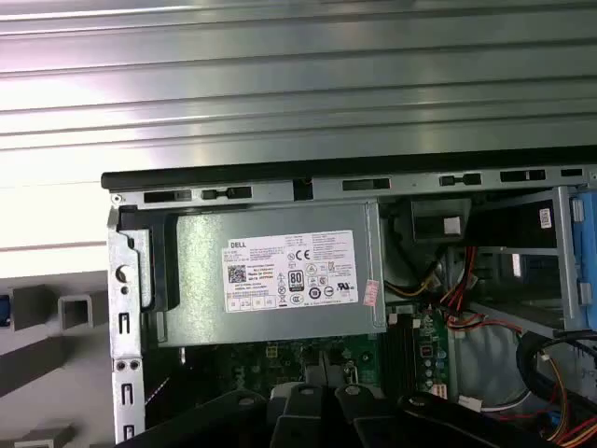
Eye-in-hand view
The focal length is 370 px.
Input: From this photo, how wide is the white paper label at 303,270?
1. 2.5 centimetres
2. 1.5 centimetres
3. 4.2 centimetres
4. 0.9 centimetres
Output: 3
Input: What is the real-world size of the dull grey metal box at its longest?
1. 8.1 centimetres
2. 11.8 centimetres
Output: 2
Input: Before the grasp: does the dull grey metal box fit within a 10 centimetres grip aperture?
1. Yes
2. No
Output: 1
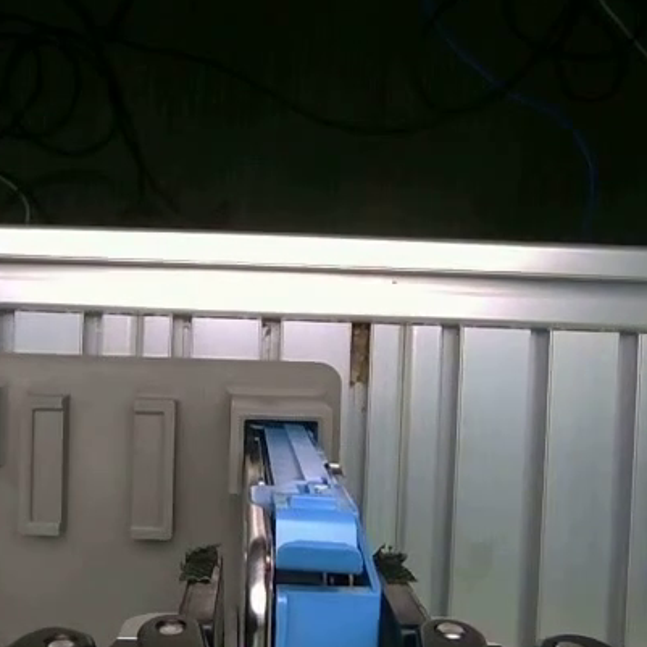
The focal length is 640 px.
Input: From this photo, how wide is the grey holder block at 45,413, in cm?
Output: 1.9 centimetres
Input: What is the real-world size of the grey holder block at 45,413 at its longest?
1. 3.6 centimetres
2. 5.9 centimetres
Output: 2
